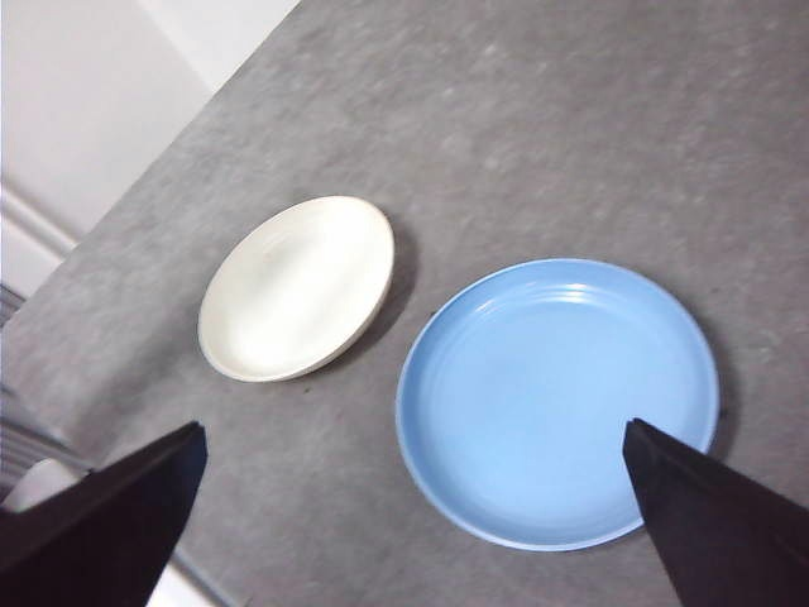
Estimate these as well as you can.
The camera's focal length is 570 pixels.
<question>Determine the axial distance between the fingertips and the white plate at (298,290).</question>
<answer>~401 millimeters</answer>
<question>Which side of the fingers is the white plate at (298,290) on, and how far over?</question>
<answer>109 millimeters left</answer>
<question>how far till the fingertips are even with the blue plate at (526,376)</question>
<answer>~241 millimeters</answer>
<question>Need the left-right offset of the blue plate at (526,376) wrt the fingertips.</question>
<answer>76 millimeters right</answer>
